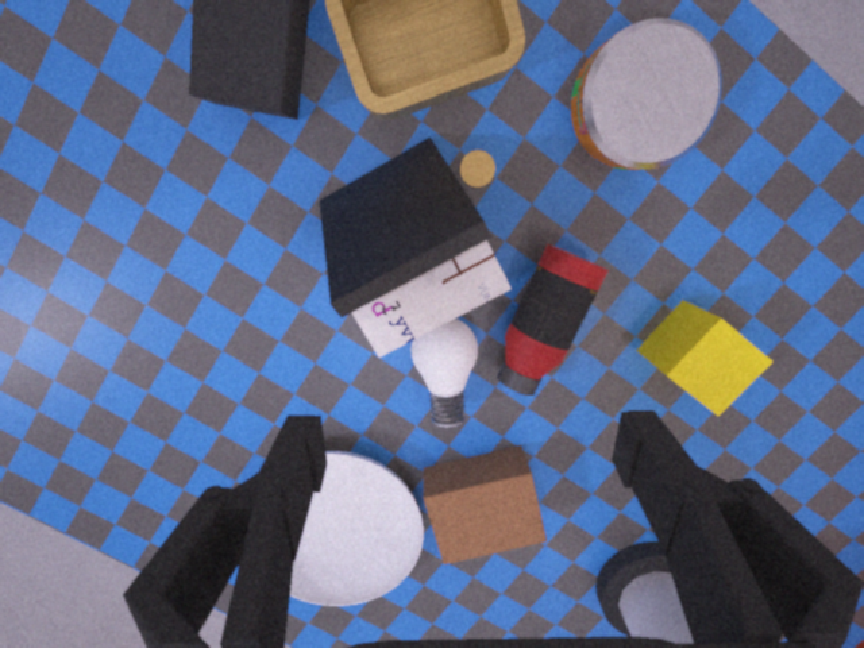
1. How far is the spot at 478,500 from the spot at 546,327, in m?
approximately 0.142 meters
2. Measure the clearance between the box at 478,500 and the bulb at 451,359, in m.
approximately 0.047 meters
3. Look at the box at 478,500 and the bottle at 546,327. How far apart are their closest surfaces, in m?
approximately 0.057 meters
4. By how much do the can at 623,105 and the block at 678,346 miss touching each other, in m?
approximately 0.103 meters
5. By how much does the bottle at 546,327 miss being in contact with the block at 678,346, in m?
approximately 0.060 meters
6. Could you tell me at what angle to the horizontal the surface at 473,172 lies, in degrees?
approximately 0 degrees
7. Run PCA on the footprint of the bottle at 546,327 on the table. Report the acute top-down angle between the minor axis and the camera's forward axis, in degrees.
approximately 68 degrees
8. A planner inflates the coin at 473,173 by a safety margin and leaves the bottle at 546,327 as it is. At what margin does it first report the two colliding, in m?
approximately 0.059 meters
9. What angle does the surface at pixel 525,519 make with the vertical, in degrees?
approximately 90 degrees
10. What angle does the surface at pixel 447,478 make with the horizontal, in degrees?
approximately 90 degrees
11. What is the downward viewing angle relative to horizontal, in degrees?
approximately 74 degrees
